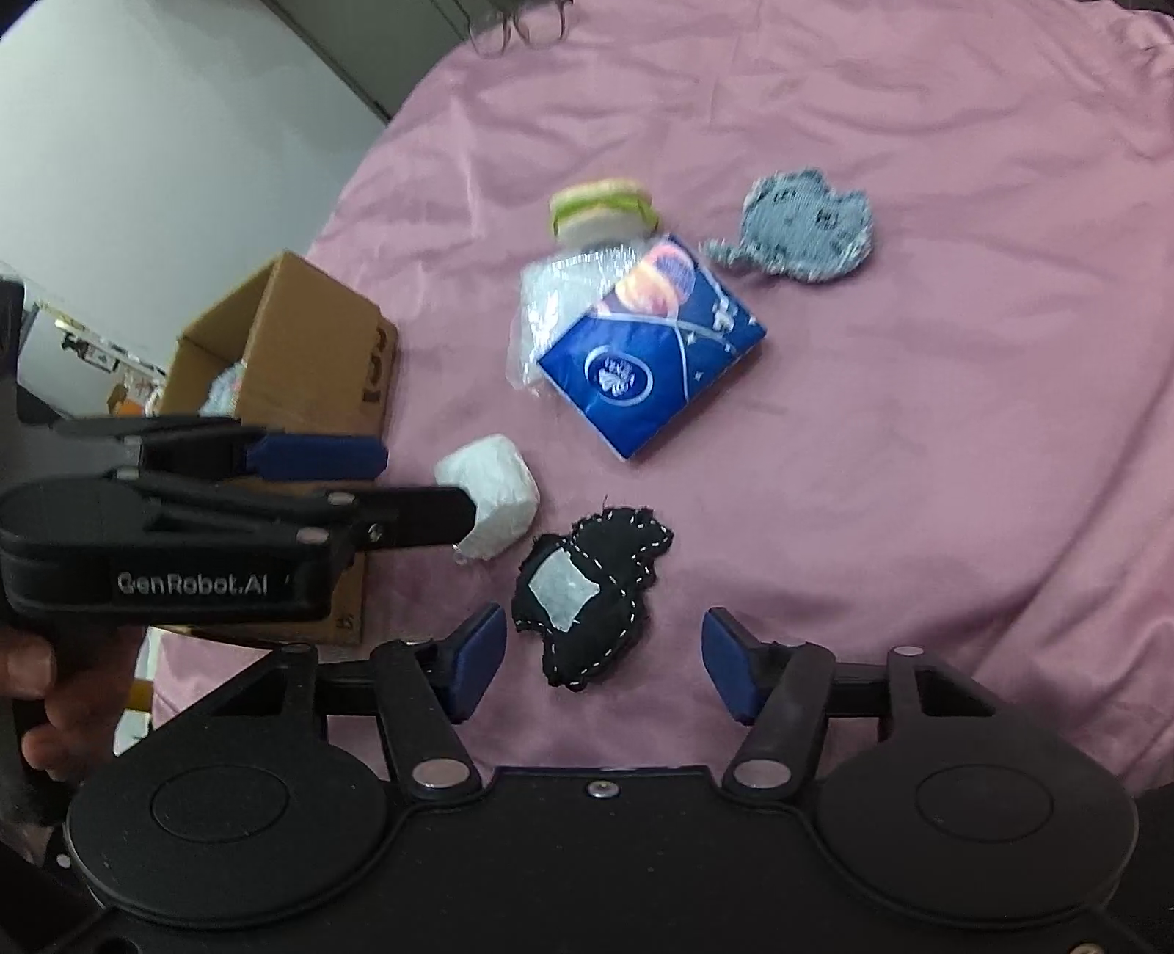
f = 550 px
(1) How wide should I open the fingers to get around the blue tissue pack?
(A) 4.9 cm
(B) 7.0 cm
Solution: (B)
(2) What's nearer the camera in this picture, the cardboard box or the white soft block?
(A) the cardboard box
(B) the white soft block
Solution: (B)
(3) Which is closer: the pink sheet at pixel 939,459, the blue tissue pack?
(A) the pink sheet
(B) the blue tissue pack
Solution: (A)
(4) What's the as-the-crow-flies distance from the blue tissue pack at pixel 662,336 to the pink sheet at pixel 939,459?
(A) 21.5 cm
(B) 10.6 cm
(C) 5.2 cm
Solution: (B)
